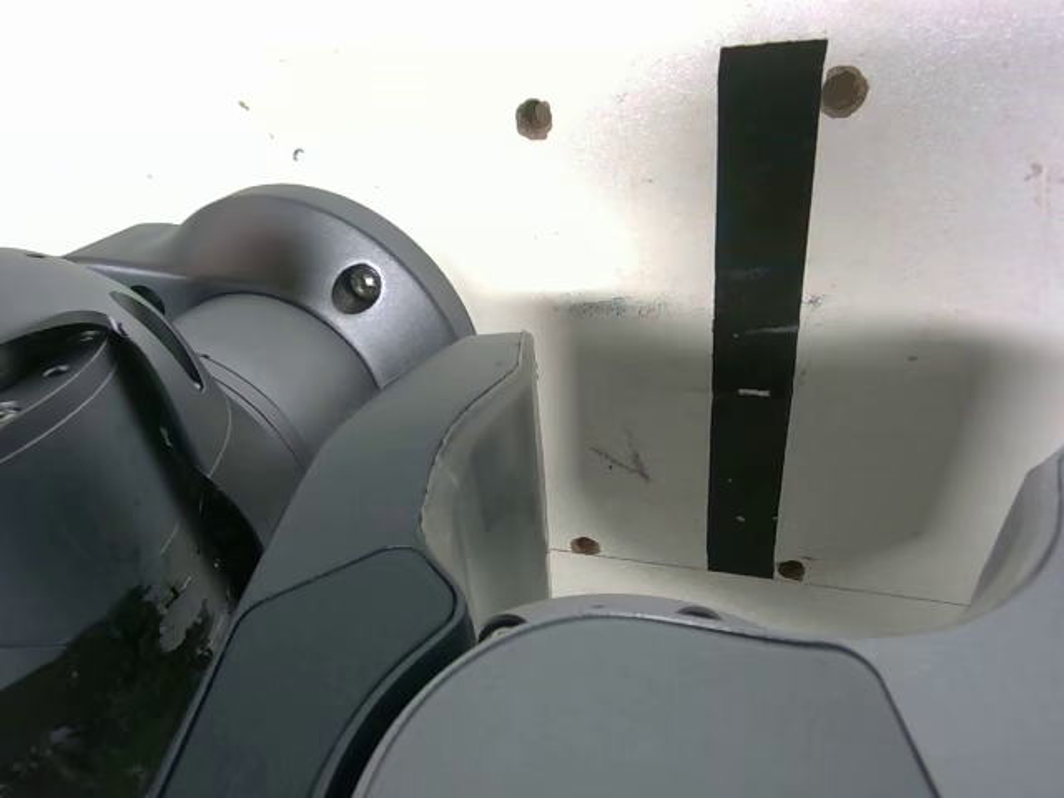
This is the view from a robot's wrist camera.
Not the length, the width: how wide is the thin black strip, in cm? 2.0 cm
